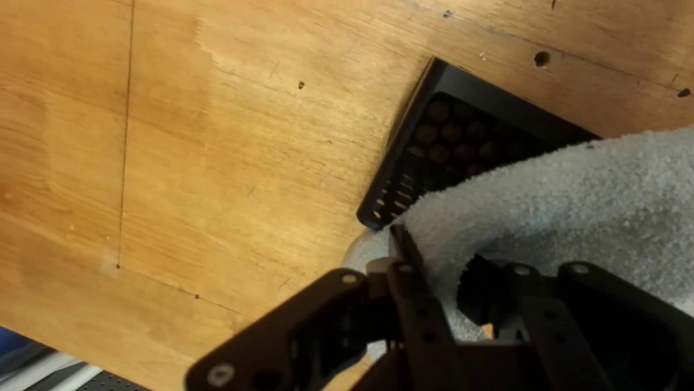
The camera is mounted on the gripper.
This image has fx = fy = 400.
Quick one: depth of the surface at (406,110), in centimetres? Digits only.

26.6

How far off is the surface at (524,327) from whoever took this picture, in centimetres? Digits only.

9.3

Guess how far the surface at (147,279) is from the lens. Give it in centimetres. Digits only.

39.4

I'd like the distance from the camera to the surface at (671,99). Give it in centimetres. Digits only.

25.7

